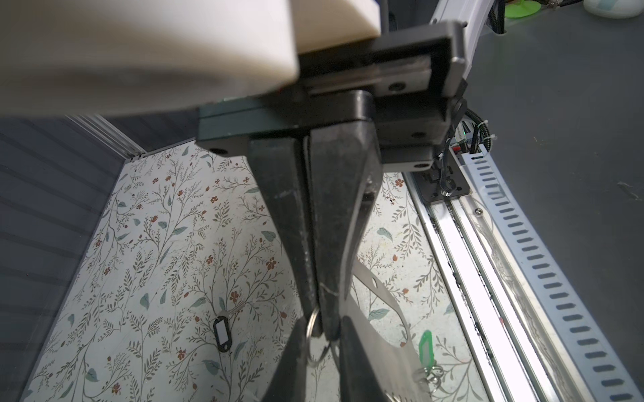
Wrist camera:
Input: in the frame, does the black-framed key tag sit left or right of the tiny light green-tag key? Format: JSON
Output: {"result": "left"}
Input: Does a 9 centimeters forward stroke of the gripper carry the fingertips past the black-framed key tag? Format: JSON
Output: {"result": false}
Input: Does pushing the gripper 20 centimeters ahead make its fingertips undershoot the tiny light green-tag key? Format: JSON
Output: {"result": false}
Input: Which way in the image should the gripper move, vertically, to back off from the tiny light green-tag key? Reply with up or down. Format: JSON
Output: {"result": "up"}
